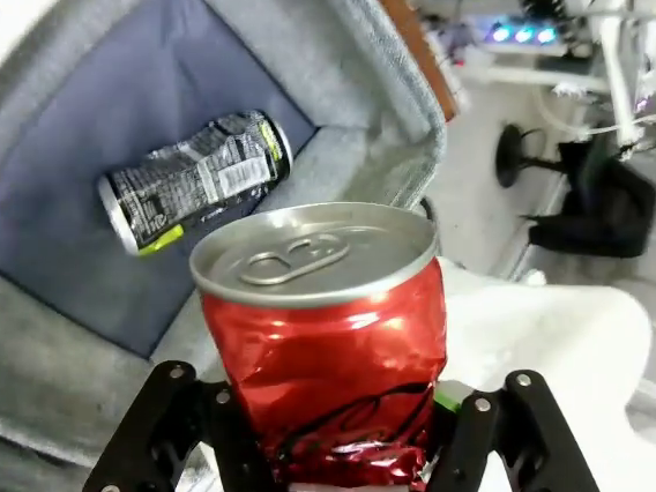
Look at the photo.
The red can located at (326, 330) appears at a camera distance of 9.0cm.
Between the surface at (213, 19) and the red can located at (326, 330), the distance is 27.0cm.
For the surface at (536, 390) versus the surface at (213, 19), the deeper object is the surface at (213, 19).
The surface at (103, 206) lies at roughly 24.9cm from the camera.
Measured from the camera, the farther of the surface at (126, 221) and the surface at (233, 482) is the surface at (126, 221).
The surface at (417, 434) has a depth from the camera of 9.8cm.
